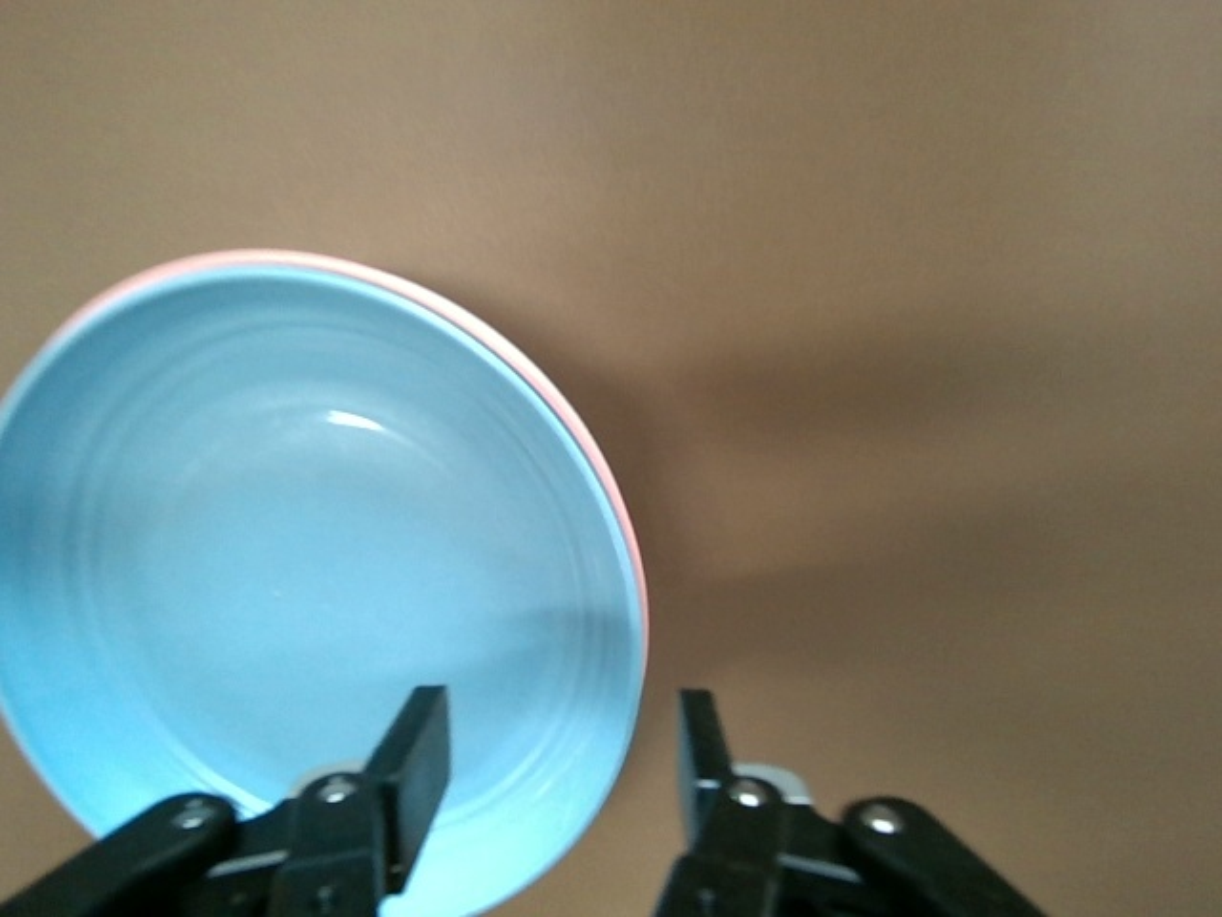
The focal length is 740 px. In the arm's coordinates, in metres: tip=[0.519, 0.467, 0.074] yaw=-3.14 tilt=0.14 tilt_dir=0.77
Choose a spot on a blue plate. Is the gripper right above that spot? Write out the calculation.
Blue plate: at (298, 497)
Going straight down, the gripper lands at: (595, 625)
Gap right in the picture ≈ -0.095 m
Gap up in the picture ≈ 0.033 m
Picture right, in the arm's axes = (cos(yaw), sin(yaw)) = (cos(-3.14), sin(-3.14)) = (-1.000, -0.002)
Picture up, in the arm's axes = (-sin(yaw), cos(yaw)) = (0.002, -1.000)
Move = gap right × picture right + gap up × picture up = -0.095 × (-1.000, -0.002) + 0.033 × (0.002, -1.000) = (0.095, -0.033) m
New position = tip + move = (0.519, 0.467) + (0.095, -0.033) = (0.614, 0.434) m
Length of the move = √(0.095² + (-0.033)²) = 0.101 m
Lined up (within 0.02 m)? 0.101 ≥ 0.02, so no
